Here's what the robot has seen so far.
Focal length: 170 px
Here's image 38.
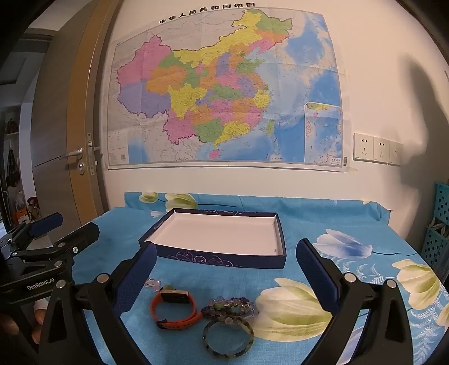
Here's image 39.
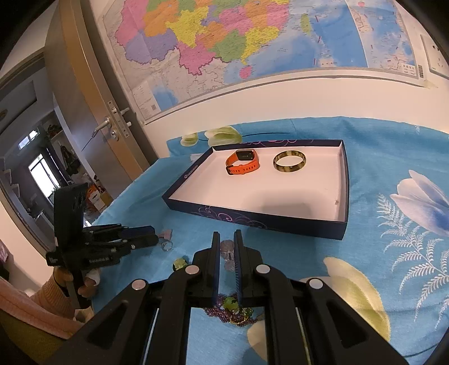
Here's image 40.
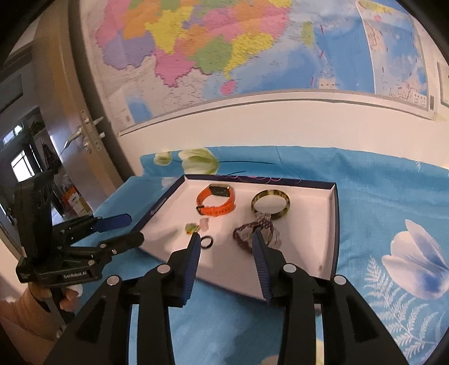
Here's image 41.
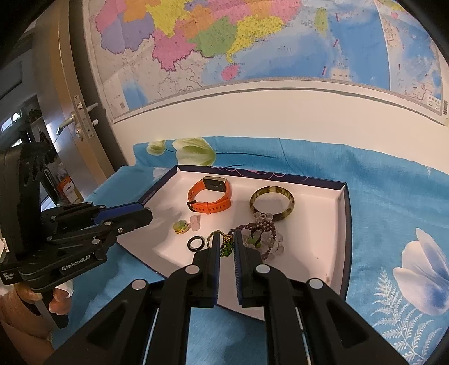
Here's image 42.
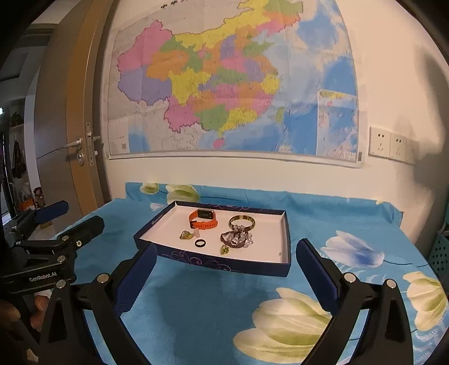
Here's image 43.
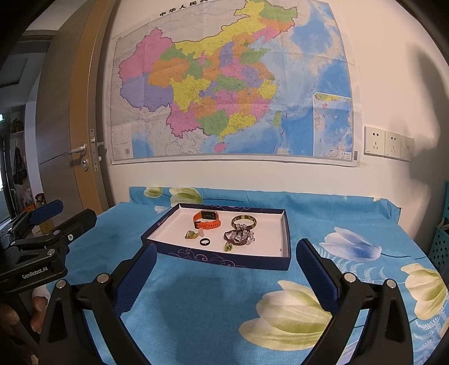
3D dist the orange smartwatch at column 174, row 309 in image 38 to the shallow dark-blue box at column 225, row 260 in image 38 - 12.7 centimetres
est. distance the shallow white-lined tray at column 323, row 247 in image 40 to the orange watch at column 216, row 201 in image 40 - 19.3 centimetres
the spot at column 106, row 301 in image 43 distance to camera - 4.6 centimetres
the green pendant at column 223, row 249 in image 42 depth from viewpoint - 31.7 centimetres
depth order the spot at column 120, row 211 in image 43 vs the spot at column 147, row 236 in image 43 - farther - the spot at column 120, row 211 in image 43
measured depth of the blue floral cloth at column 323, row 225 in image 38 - 41.9 centimetres
